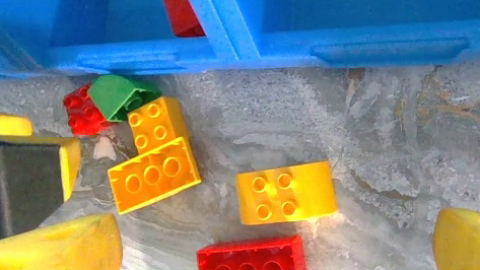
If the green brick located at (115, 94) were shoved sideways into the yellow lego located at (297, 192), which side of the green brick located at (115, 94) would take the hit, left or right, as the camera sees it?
Right

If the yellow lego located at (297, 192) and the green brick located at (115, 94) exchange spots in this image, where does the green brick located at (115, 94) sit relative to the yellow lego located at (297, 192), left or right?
Right

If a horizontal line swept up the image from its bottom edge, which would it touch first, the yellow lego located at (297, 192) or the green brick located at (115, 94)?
The yellow lego

